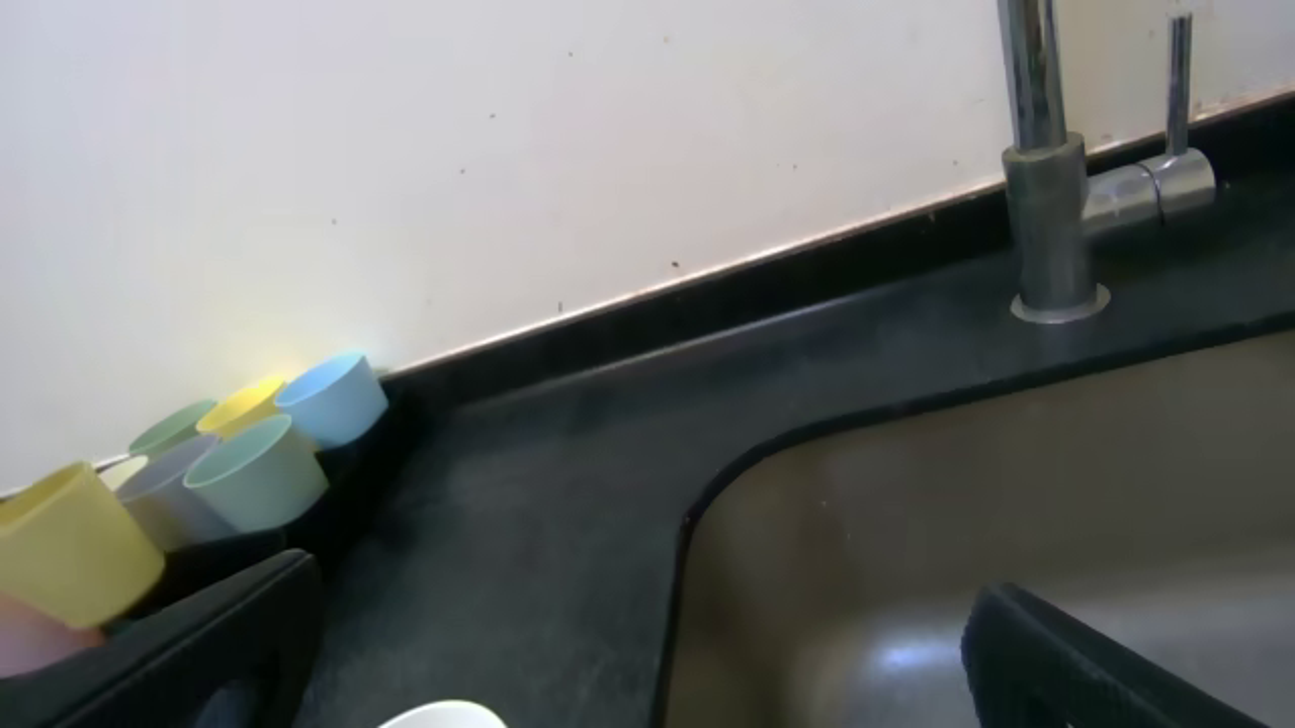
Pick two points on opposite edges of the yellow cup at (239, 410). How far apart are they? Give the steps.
True size ≈ 7.0 cm
Edge pixels: (200, 432), (277, 391)
Apparent size = √((277 − 200)² + (432 − 391)²) = 87 px
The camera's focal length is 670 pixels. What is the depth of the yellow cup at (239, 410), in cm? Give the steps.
Depth = focal length × true size ÷ apparent size = 670 × 7.0 ÷ 87 = 53.9 cm
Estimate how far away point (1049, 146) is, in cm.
32.5
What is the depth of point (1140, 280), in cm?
36.2
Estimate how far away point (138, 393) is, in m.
0.641
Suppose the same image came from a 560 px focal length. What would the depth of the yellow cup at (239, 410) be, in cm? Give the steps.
Depth = focal length × true size ÷ apparent size = 560 × 7.0 ÷ 87 = 45.1 cm
